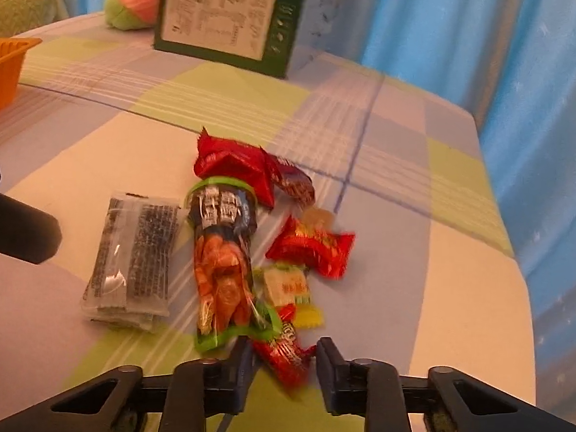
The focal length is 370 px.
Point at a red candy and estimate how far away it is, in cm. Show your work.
Pixel: (315, 248)
Endpoints: (277, 236), (347, 258)
Size in the image = sqrt((347 - 277)**2 + (258 - 236)**2) = 73 px
Physical size ~ 4.4 cm
Depth = focal length * physical size / size in the image = 370 * 4.4 / 73 = 22.3 cm
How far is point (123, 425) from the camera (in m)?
0.067
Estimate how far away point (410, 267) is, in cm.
23.8
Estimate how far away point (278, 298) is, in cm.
18.4
